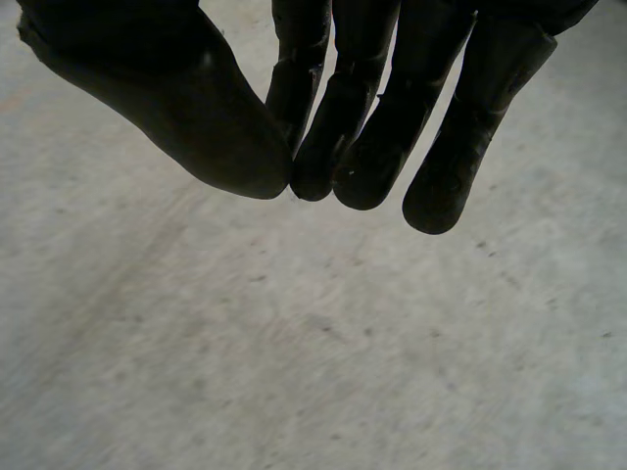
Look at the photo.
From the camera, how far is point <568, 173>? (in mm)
763 millimeters
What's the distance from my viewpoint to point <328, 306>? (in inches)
23.5 inches
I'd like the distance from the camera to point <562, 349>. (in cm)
61.8 centimeters
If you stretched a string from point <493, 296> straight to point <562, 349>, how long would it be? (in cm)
13.4 centimeters
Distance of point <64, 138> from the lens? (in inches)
25.7 inches
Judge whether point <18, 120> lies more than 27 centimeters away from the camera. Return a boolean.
True
